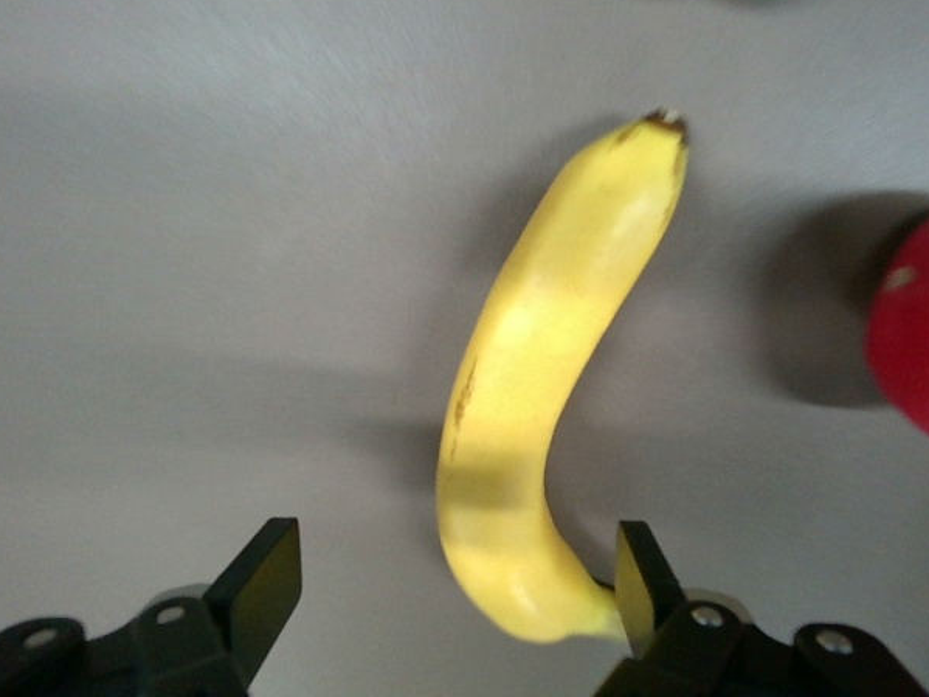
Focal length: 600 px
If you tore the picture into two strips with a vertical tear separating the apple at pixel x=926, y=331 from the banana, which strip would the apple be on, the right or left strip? right
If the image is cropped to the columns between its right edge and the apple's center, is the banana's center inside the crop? no
